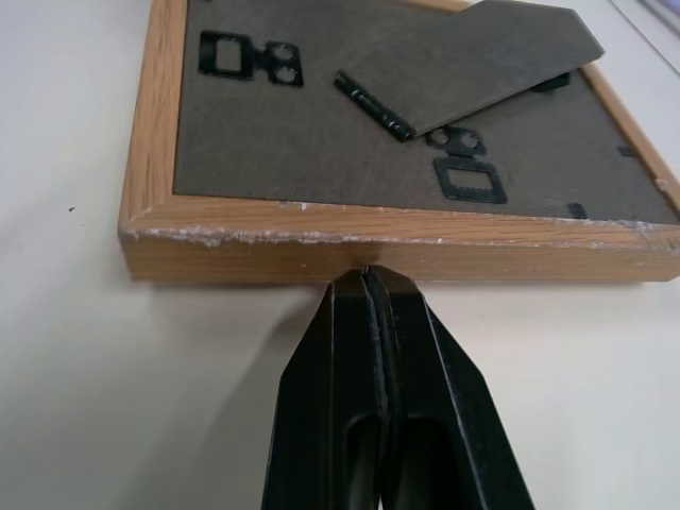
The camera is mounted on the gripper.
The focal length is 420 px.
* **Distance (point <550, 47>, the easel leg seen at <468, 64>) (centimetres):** 4.8
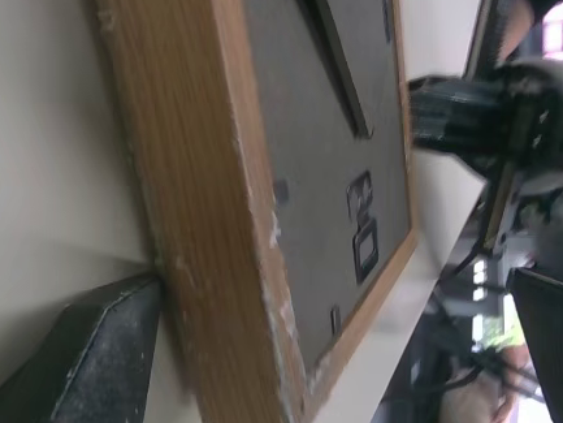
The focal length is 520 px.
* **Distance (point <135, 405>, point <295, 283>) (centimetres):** 3.7
